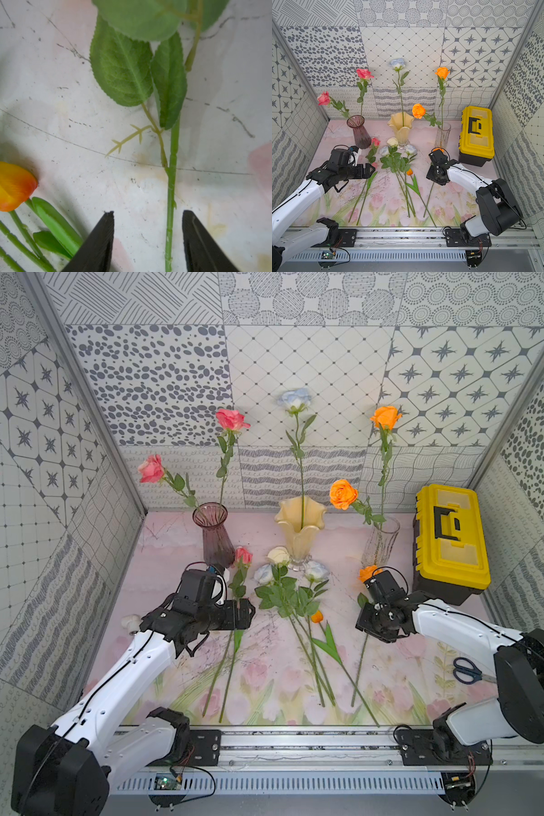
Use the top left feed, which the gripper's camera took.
Is 0.1 metres more than the distance from the fingertips to the orange tulip at [7, 184]?
(a) No
(b) Yes
Answer:
(a) No
